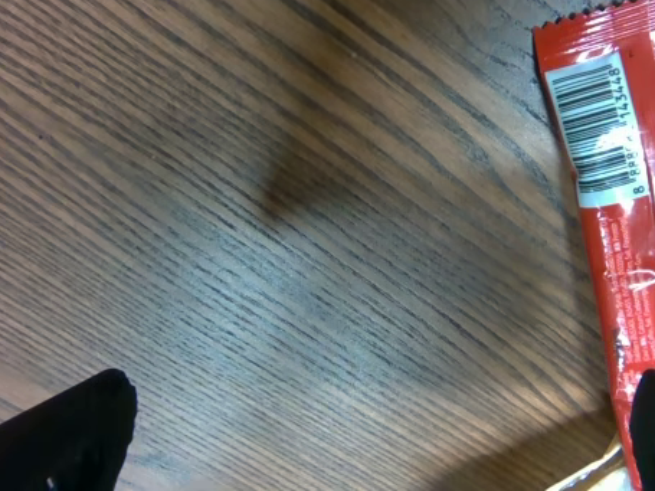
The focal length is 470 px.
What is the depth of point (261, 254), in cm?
13.1
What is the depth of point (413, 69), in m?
0.11
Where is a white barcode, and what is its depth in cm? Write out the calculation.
Location: (590, 92)
Edge pixels: (582, 64), (618, 202)
Size in the image = √((618 - 582)² + (202 - 64)²) = 143 px
Actual size ≈ 3.2 cm
Distance from the camera = focal length × actual size / size in the image = 470 × 3.2 / 143 = 10.5 cm
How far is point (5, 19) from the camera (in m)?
0.11
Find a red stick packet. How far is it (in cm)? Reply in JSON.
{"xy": [622, 52], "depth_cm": 10.0}
